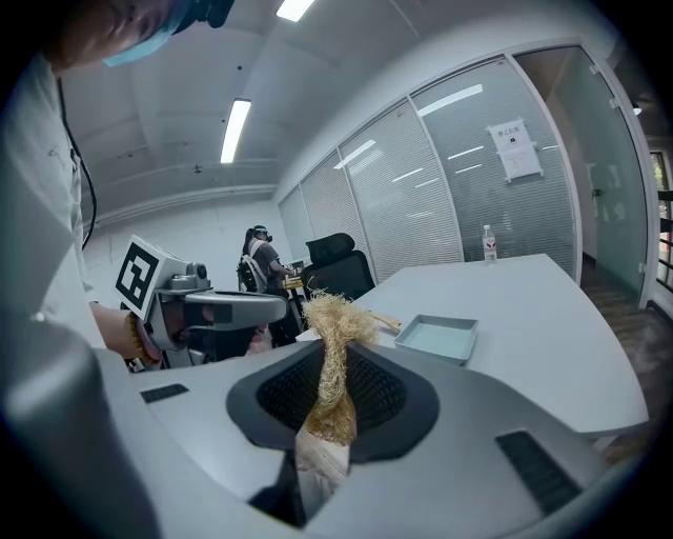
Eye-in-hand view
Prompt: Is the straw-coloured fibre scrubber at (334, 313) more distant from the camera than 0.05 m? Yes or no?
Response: yes

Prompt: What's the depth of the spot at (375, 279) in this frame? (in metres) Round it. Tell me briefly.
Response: It's 1.8 m away.

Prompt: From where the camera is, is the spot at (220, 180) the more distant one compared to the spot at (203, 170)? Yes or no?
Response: yes

